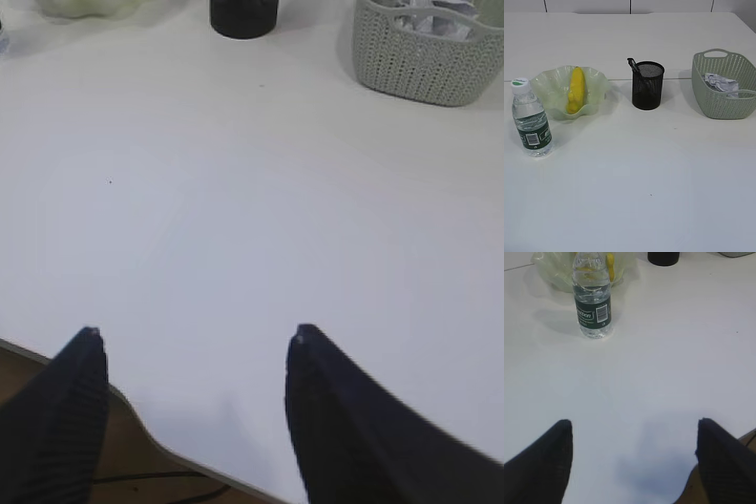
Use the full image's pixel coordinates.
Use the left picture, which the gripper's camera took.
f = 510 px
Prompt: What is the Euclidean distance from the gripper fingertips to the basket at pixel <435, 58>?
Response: around 17.6 in

